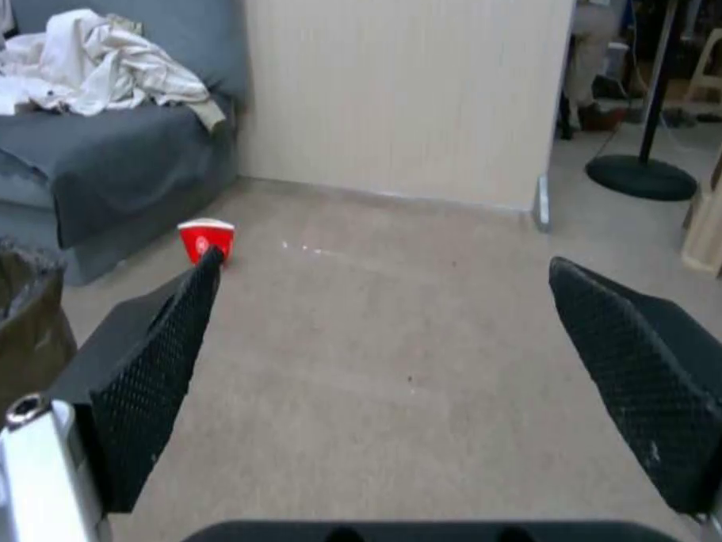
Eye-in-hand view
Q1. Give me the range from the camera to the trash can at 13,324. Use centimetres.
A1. approx. 45.6 centimetres

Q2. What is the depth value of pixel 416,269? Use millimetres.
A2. approx. 1085 millimetres

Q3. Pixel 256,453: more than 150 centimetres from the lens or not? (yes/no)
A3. no

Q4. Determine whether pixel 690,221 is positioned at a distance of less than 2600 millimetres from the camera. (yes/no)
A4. yes

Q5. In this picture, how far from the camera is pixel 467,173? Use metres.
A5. approx. 1.410 metres

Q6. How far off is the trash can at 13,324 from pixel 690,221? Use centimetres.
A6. approx. 157.5 centimetres

